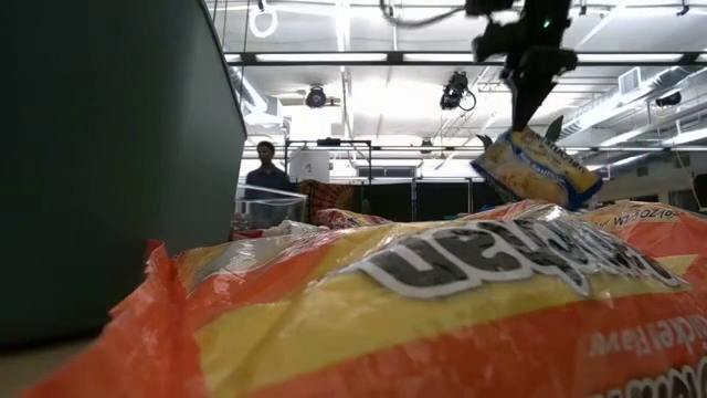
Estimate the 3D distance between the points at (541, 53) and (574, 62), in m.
0.037
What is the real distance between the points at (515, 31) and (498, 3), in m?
0.046
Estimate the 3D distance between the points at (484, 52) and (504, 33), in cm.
3.3
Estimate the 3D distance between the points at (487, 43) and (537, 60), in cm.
9.4
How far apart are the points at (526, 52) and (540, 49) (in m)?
0.015
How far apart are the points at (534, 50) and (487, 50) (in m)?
0.070
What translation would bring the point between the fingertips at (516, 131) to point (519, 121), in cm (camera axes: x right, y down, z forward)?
0.0, -1.2, -1.1
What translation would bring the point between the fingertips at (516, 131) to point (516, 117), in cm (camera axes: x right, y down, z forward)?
-0.5, -1.6, -1.2
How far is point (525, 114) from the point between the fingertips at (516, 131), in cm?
2.6
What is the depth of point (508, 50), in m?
0.475
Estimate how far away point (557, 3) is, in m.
0.448
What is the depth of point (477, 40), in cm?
47.5
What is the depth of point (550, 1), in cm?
44.9
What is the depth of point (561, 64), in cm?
40.5
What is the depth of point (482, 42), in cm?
46.9
